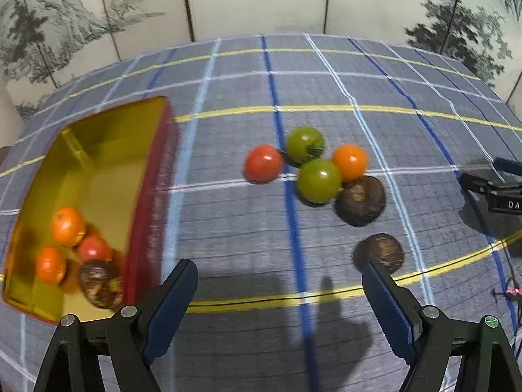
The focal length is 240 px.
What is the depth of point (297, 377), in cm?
12.4
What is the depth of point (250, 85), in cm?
31.8
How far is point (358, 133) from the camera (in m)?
0.257
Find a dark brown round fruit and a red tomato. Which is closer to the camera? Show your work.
Dark brown round fruit: pixel (360, 202), depth ≈ 17.7 cm
Red tomato: pixel (263, 164), depth ≈ 19.8 cm
Comparison: 17.7 < 19.8
Answer: dark brown round fruit
